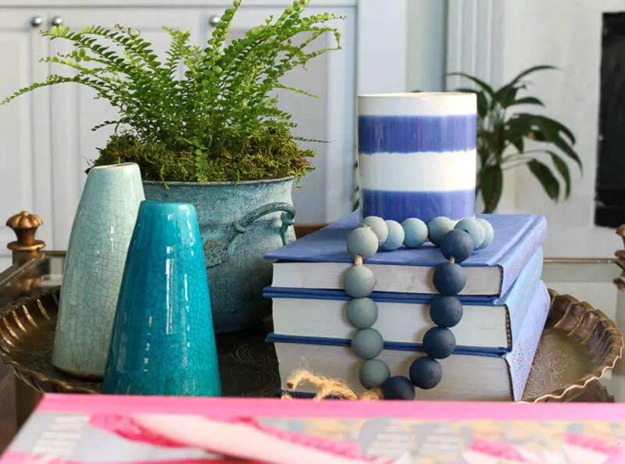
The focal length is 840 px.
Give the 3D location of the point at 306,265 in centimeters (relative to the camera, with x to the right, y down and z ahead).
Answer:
(0, 2, 55)

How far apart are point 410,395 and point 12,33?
6.05 feet

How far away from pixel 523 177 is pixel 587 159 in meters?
0.19

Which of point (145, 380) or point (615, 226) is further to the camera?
point (615, 226)

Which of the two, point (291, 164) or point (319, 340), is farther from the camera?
point (291, 164)

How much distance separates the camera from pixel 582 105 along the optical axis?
238cm

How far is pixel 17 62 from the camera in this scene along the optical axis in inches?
82.0

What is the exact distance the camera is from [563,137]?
2.36 m

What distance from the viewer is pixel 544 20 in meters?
2.36

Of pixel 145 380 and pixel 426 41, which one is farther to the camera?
pixel 426 41

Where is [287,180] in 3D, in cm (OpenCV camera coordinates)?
(-2, -4, 71)

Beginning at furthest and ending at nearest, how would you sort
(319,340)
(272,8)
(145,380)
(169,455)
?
(272,8)
(319,340)
(145,380)
(169,455)

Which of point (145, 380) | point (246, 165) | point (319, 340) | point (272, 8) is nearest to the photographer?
point (145, 380)

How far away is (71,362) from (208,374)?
0.49 ft

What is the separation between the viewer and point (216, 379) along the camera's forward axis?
0.51 meters

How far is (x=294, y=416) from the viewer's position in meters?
0.36

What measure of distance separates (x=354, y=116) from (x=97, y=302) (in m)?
1.57

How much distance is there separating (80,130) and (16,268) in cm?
113

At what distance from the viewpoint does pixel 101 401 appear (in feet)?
1.18

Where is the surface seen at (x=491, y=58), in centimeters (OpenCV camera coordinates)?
(48, -46, 224)

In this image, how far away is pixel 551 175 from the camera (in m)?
2.05

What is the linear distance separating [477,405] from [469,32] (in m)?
1.97

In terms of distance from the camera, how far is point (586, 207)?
2.43 m
